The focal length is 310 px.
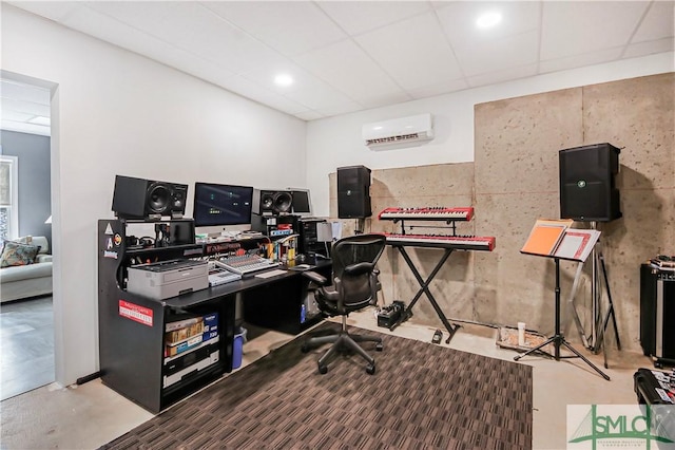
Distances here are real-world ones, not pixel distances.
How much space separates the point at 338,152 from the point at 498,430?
3654 millimetres

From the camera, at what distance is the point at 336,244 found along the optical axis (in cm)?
248

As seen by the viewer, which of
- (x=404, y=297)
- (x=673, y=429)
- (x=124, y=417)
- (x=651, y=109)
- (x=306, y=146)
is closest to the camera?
(x=673, y=429)

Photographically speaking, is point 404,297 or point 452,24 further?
point 404,297

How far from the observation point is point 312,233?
3.92 metres

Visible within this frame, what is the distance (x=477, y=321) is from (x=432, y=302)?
2.22 feet

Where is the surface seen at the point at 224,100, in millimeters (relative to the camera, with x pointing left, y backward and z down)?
(1282, -3500, -1401)

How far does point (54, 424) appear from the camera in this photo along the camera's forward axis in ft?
6.44

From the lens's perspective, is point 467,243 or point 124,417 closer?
point 124,417

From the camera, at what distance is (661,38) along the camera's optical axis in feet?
8.36

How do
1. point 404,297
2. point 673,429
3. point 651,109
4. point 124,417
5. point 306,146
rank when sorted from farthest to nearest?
1. point 306,146
2. point 404,297
3. point 651,109
4. point 124,417
5. point 673,429

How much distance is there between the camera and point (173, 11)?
215 cm

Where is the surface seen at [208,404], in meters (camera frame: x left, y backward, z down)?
(0.90, -2.16, 1.25)

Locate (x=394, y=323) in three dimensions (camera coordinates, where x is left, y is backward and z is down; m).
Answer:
(-0.66, -3.58, 1.14)

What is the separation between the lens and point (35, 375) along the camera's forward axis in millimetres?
2539

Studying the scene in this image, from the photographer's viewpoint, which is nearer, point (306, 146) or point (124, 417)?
point (124, 417)

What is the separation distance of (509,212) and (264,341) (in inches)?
117

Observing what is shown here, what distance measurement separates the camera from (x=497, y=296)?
3480mm

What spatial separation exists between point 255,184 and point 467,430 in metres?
3.28

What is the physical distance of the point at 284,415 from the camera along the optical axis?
2055mm

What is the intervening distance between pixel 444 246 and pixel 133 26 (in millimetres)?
3231

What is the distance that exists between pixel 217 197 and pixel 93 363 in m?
1.69

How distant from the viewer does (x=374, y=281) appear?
2857mm
